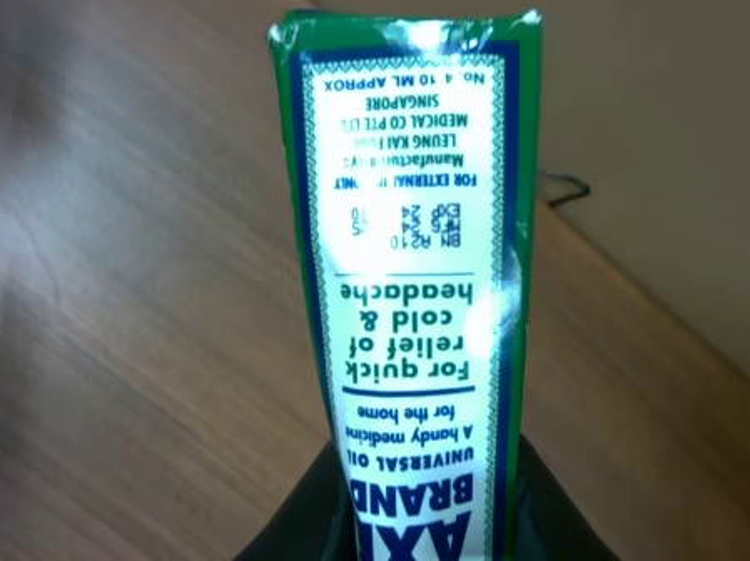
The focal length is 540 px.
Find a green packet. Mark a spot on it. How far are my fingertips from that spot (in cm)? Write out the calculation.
Where the fingertips would meet: at (433, 457), depth: about 9.5 cm
Green packet: at (408, 90), depth: about 5.9 cm
Ahead = object depth - fingertip depth = 5.9 - 9.5 = -3.6 cm
Right of the fingertips: about -0.3 cm
Down from the fingertips: about -5.3 cm
Distance = sqrt(ahead^2 + right^2 + down^2) = sqrt((-3.6)^2 + (-0.3)^2 + (-5.3)^2) = 6.4 cm
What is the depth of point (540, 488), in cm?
7.0
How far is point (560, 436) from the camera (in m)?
0.510
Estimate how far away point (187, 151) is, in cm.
46.7
